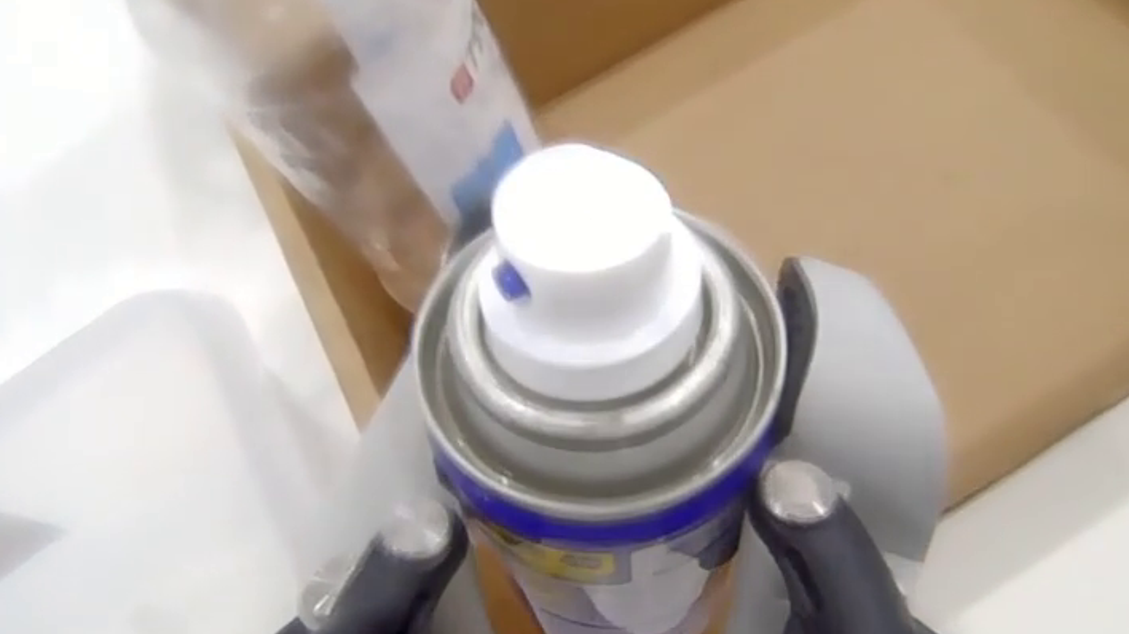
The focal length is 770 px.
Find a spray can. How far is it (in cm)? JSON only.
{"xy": [598, 352], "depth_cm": 6.9}
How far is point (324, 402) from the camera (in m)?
0.261
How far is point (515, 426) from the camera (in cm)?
7.5
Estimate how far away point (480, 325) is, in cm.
7.9
